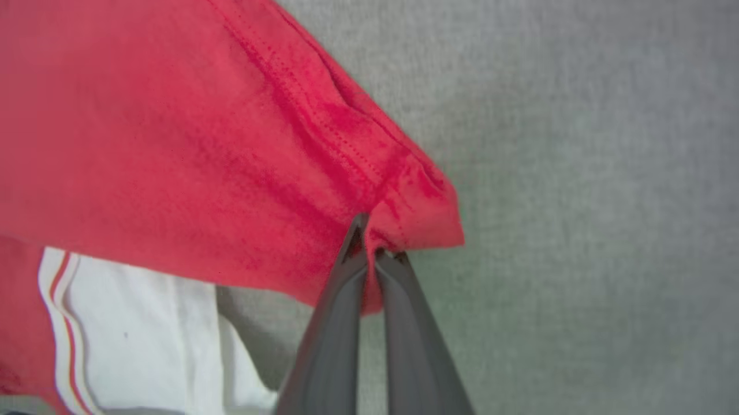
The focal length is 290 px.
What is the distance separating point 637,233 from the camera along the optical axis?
98 millimetres

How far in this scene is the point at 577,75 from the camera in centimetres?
9.8

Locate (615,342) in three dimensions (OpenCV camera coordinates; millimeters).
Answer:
(93, 52, 101)

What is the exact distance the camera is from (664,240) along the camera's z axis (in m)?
0.10

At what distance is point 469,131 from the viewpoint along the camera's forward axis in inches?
4.12

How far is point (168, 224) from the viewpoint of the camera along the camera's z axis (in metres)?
0.12

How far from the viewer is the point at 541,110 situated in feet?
0.33

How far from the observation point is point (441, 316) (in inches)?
4.39

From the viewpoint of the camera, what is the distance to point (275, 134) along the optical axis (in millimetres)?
111

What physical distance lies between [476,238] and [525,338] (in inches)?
1.70

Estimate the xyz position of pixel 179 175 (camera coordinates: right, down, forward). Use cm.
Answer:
(-8.0, -1.2, 11.8)

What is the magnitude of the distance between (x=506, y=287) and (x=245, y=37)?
140 mm

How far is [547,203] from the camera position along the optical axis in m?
0.10

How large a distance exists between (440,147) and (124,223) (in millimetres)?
139

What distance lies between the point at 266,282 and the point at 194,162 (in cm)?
5.9

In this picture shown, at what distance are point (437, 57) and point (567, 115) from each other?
52mm

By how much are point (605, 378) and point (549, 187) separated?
0.08 metres

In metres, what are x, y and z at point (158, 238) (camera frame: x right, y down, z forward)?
(-0.091, 0.015, 0.120)
